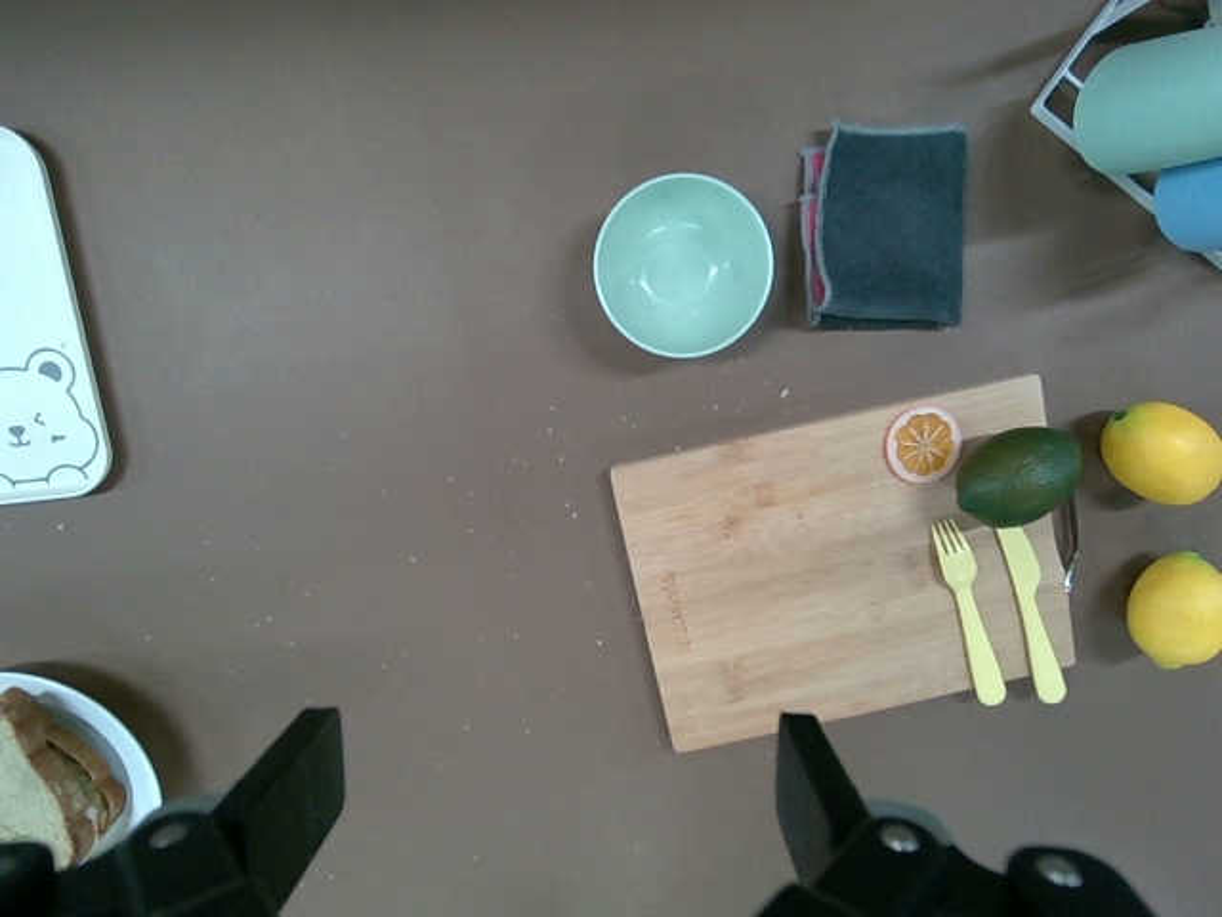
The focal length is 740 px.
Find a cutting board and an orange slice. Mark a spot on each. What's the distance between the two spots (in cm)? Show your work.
Cutting board: pixel (839, 558), depth ≈ 56.6 cm
Orange slice: pixel (921, 446), depth ≈ 54.8 cm
Gap across the image ≈ 10.3 cm
Depth gap = 56.6 - 54.8 = 1.8 cm
Distance = √(gap across the image² + depth gap²) = √(10.3² + 1.8²) = 10.5 cm
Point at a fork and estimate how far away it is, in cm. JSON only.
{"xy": [969, 608], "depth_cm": 57.0}
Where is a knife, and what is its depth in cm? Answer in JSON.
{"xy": [1032, 612], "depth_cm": 57.1}
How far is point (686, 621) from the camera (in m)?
0.574
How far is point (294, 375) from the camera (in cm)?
55.4
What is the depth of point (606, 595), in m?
0.583
